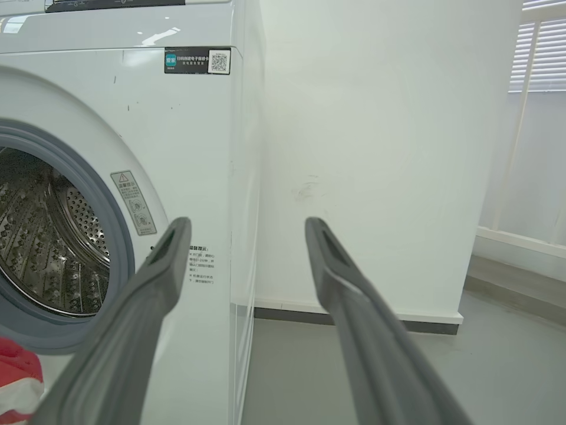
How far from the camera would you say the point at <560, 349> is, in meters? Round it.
Estimated at 1.03 meters.
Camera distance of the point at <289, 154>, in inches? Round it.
Approximately 36 inches.
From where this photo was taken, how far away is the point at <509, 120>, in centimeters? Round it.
Depth: 135 centimeters.
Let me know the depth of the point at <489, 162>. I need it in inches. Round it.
The point at <489, 162> sits about 36 inches away.
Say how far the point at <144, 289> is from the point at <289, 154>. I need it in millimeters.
Estimated: 877 millimeters.
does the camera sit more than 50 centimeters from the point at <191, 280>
no
